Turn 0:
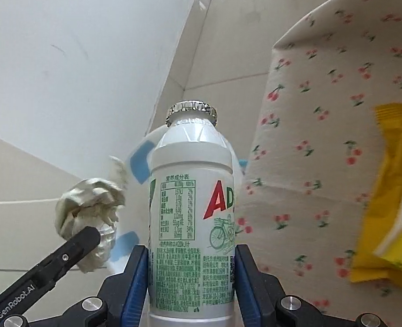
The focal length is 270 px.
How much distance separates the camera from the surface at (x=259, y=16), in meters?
around 0.794 meters

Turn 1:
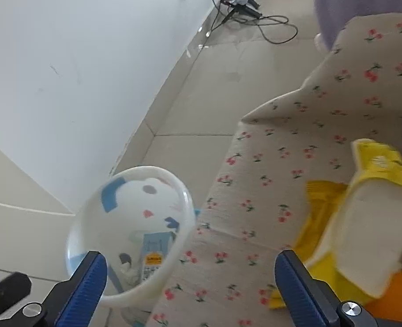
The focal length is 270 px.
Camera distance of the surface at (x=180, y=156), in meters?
around 0.798 meters

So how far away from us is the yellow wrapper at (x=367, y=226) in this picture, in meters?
around 0.142 meters

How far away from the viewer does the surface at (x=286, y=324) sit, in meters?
around 0.185 meters

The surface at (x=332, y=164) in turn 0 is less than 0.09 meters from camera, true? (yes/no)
no

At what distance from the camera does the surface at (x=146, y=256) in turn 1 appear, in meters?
around 0.396 meters

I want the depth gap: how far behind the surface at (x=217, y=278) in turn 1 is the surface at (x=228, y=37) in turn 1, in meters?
around 0.971 meters

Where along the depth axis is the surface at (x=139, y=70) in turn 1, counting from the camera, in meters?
around 0.808 meters

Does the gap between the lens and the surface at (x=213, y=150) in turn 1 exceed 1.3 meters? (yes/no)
no

